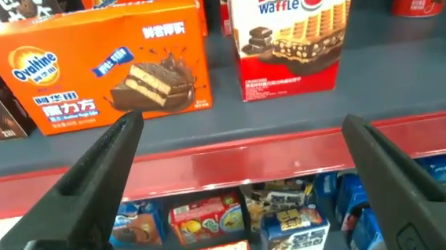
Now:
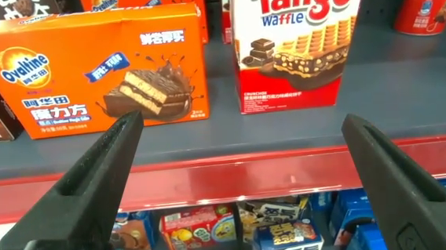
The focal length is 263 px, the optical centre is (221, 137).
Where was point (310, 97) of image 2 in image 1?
[309, 82]
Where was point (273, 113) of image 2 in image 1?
[274, 99]
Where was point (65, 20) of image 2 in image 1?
[71, 18]
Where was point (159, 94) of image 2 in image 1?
[163, 86]
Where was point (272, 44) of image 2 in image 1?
[270, 31]
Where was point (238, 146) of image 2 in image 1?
[241, 131]
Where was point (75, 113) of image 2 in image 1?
[84, 108]
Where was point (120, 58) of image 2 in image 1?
[124, 52]
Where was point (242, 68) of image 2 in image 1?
[242, 56]
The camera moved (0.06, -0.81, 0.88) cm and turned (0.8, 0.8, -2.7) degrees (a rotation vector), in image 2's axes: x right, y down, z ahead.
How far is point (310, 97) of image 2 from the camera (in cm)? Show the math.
In image 1: (309, 82)
Lens distortion: small
With the camera's turn undone = (309, 82) rotated by (-0.8, -0.8, 2.7) degrees = (307, 90)
Disparity in y = 90 - 97 = -7 px, too small to triangulate
Estimated depth: about 25.3 cm
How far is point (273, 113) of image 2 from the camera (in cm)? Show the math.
In image 1: (274, 99)
Lens distortion: small
With the camera's turn undone = (274, 99) rotated by (-0.8, -0.8, 2.7) degrees = (272, 105)
Disparity in y = 105 - 113 = -8 px, too small to triangulate
Estimated depth: about 25.7 cm
